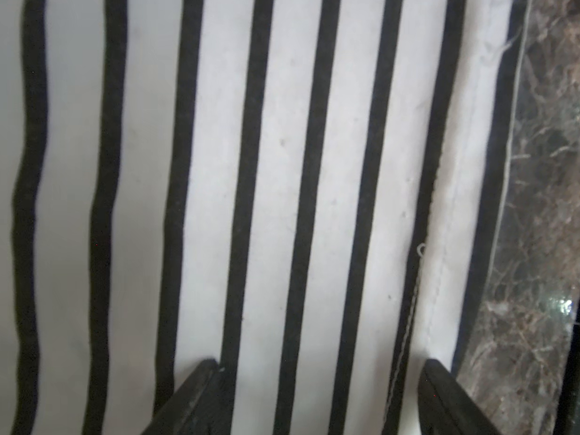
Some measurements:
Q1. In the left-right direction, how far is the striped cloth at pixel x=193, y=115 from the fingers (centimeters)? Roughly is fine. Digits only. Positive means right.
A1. -3

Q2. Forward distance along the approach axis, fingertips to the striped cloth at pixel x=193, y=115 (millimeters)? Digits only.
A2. 25

